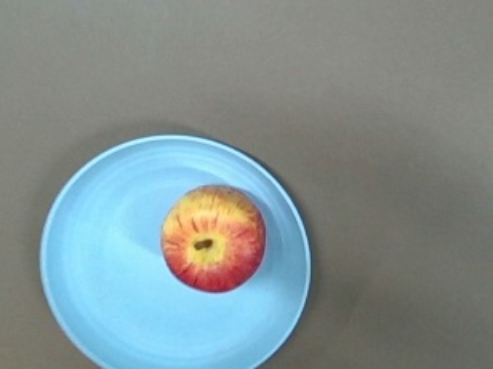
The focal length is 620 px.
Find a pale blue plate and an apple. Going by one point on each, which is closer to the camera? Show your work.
Pale blue plate: at (160, 334), depth ≈ 48.9 cm
Apple: at (215, 230), depth ≈ 41.3 cm
Depths: 41.3 < 48.9
Closer: apple
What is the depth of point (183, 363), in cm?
48.7
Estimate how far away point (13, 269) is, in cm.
48.4
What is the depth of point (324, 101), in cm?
45.5
